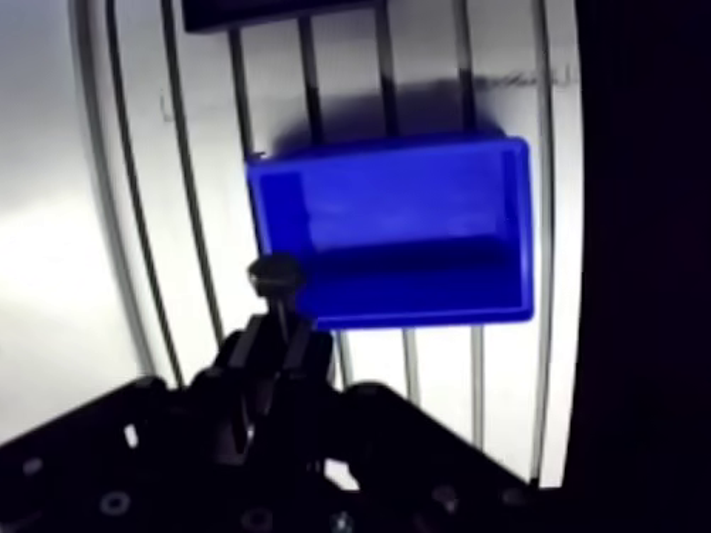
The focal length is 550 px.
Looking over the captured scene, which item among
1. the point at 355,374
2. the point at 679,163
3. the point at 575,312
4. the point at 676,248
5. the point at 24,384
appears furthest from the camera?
the point at 676,248

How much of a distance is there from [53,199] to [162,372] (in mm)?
176

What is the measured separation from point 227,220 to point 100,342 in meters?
0.173

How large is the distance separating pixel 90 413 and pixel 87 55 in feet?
1.131

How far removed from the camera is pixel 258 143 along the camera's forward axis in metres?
0.363

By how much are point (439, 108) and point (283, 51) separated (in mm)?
110

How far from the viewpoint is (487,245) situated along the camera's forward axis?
359 millimetres

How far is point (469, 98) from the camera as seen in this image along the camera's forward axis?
0.337 metres

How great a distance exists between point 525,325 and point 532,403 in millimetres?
69

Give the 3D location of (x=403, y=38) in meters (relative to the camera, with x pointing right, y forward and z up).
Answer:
(0.029, 0.323, 0.145)

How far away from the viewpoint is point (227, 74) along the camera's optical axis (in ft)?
1.147

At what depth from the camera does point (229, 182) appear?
0.377 meters

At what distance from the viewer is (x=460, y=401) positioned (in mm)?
405

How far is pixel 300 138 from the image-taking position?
358mm

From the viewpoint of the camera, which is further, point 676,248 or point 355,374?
point 676,248

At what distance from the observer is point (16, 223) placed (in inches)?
16.23

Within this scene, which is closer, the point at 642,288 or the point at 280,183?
the point at 280,183

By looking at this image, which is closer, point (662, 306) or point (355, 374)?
point (355, 374)

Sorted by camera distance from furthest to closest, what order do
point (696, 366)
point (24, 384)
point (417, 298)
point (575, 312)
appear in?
point (696, 366)
point (24, 384)
point (575, 312)
point (417, 298)

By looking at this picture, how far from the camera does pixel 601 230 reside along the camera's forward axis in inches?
48.53

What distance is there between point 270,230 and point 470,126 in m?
0.146

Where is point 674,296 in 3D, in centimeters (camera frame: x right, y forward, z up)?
(84.2, 125.9, -7.7)

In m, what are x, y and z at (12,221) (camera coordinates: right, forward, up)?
(-0.306, 0.413, 0.041)
